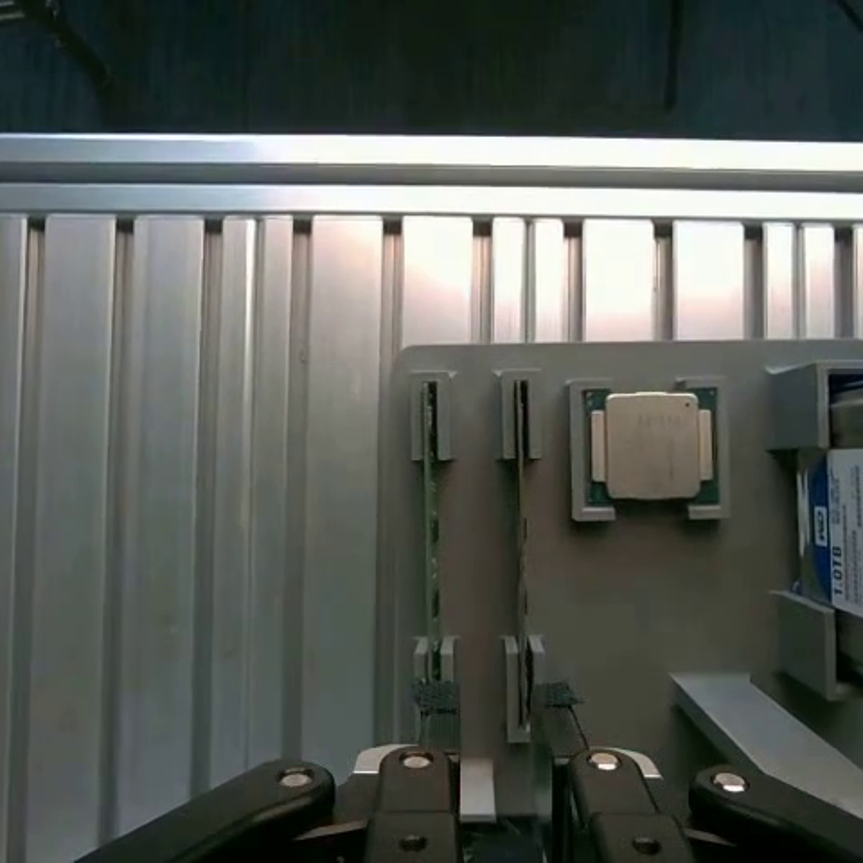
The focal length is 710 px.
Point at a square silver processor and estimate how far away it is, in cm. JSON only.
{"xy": [651, 427], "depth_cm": 28.6}
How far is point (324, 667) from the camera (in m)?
0.300
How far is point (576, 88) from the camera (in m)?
1.177
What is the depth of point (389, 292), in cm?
31.1
